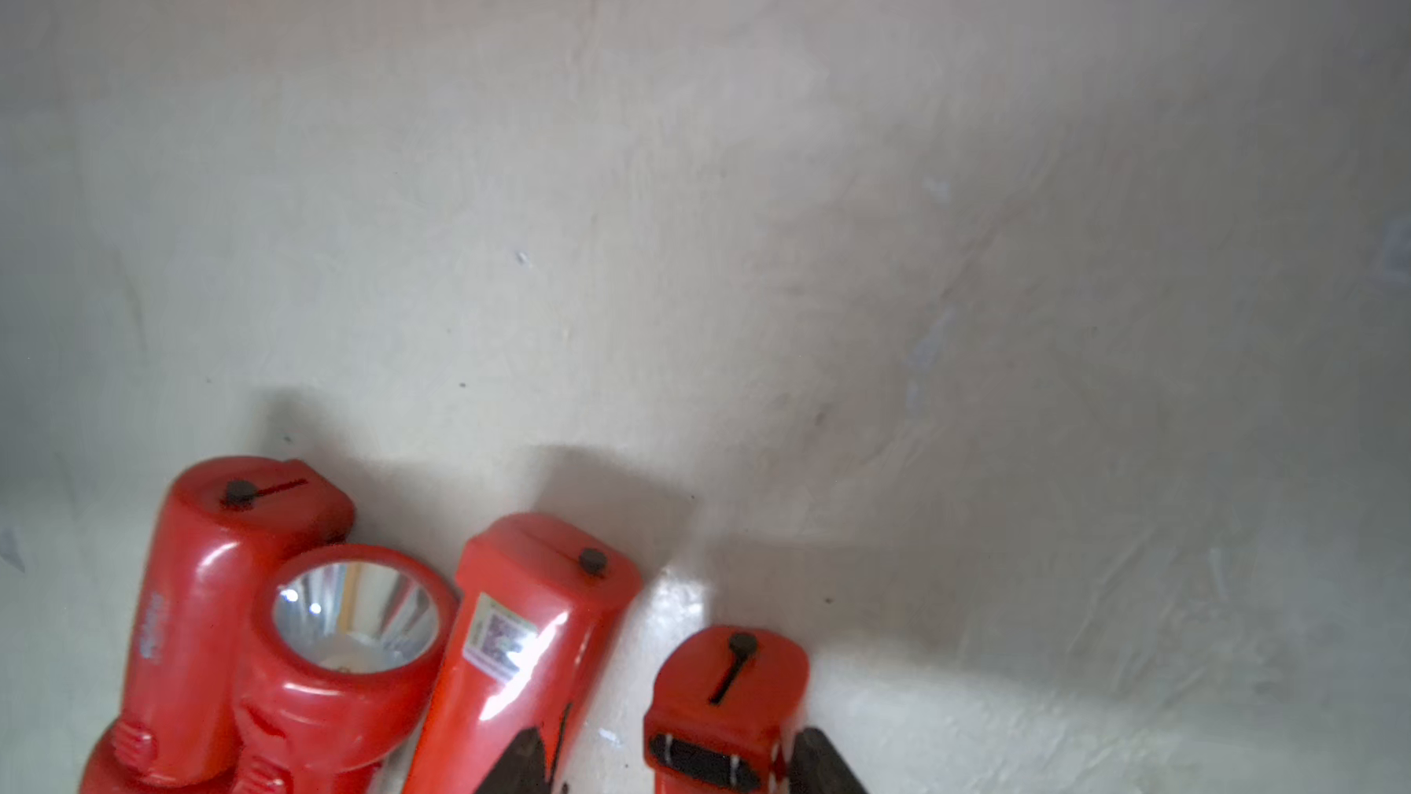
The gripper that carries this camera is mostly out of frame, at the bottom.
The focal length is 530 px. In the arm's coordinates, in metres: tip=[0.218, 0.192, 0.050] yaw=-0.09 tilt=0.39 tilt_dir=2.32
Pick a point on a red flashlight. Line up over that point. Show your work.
Red flashlight: pixel (550, 586)
Spot straight below the gripper: (674, 764)
Error right in the picture ~ -0.030 m
Error up in the picture ~ 0.024 m
Picture right, in the arm's axes = (cos(yaw), sin(yaw)) = (cos(-0.09), sin(-0.09)) = (0.996, -0.090)
Picture up, in the arm's axes = (-sin(yaw), cos(yaw)) = (0.090, 0.996)
Move = error right * picture right + error up * picture up = -0.030 * (0.996, -0.090) + 0.024 * (0.090, 0.996) = (-0.028, 0.027) m
New position = tip + move = (0.218, 0.192) + (-0.028, 0.027) = (0.190, 0.219) m
Length of the move = sqrt((-0.028)**2 + 0.027**2) = 0.039 m
Lined up to begin with (within 0.02 m)? 0.039 >= 0.02, so no
